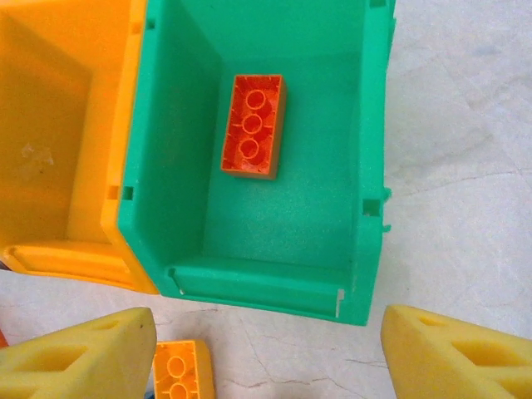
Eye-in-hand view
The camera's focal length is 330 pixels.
Query: Teleop question: on the wrist feed, do I drive up or down to aim at the orange oblong brick at pixel x=253, y=133?
Result: up
Query: Say the depth of the orange oblong brick at pixel x=253, y=133. (Unit: centimetres) Leave out the unit.
Result: 20.5
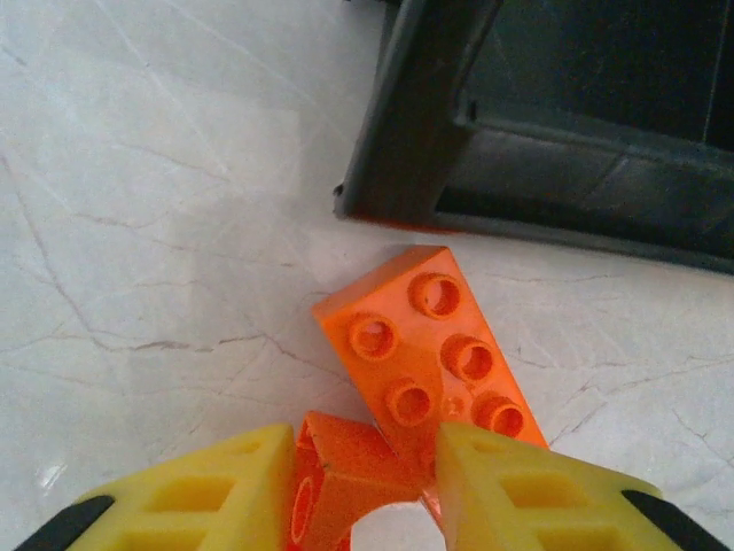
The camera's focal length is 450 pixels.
Query: Teleop question: on the wrist feed, do I drive up or down to aim at the orange brick at pixel x=406, y=327?
Result: up
Query: Say the depth of the orange brick at pixel x=406, y=327. (Unit: centimetres) Leave out the unit.
Result: 9.4
